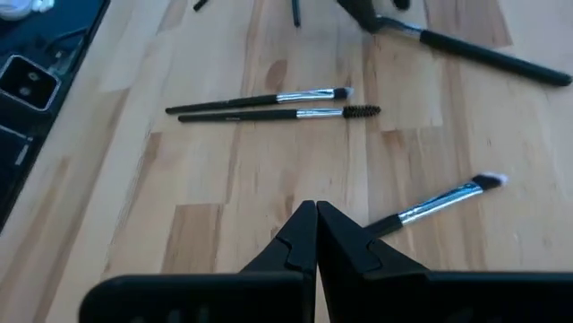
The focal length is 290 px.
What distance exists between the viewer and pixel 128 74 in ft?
0.96

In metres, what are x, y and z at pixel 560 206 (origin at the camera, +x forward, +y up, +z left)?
(0.133, -0.020, -0.123)

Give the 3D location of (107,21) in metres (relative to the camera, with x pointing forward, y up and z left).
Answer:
(0.353, 0.171, 0.225)

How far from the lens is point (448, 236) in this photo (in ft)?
0.47

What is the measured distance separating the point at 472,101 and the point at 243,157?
14.5 cm

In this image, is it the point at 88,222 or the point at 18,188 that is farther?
the point at 18,188

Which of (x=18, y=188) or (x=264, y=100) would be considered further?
(x=18, y=188)

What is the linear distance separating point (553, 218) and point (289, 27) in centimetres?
21.5

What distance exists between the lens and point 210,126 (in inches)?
8.87

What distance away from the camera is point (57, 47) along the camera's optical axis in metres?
0.34

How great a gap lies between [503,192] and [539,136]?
3.6 centimetres

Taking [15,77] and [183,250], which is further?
[15,77]

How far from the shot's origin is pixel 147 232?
20.4cm

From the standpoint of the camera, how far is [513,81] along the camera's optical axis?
0.536ft

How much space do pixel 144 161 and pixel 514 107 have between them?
25.3 cm

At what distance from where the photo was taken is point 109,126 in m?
0.27

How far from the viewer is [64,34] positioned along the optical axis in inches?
14.08

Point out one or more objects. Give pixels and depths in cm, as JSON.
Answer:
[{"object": "silver-ferruled brush", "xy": [439, 203], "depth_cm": 14.8}]
